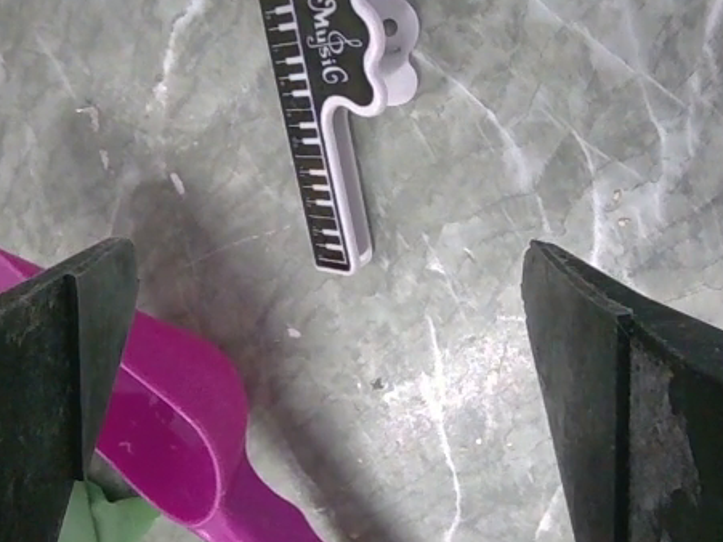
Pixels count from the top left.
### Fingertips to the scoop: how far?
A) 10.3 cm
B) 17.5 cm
A

